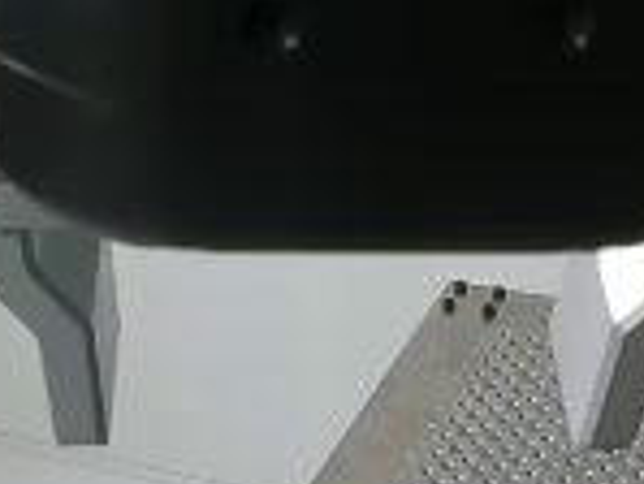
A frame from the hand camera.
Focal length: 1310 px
Query: Checking: how far is pixel <564, 429> from my camera right now? (in m)
Result: Pixel <564, 429> sits about 0.84 meters away.
Query: So how far is pixel <555, 391> from pixel <564, 429>? (in m)
Result: Just about 0.04 meters.
Query: Estimate how far from the lens pixel <235, 296> is. (in m)
Result: The depth is 1.75 meters.
Query: What depth does the camera see pixel <239, 274> at? (in m)
Result: Maybe 1.74 meters.
Query: Any idea how far pixel <529, 369> is from pixel <105, 460>? (in m)
Result: They're about 1.19 meters apart.
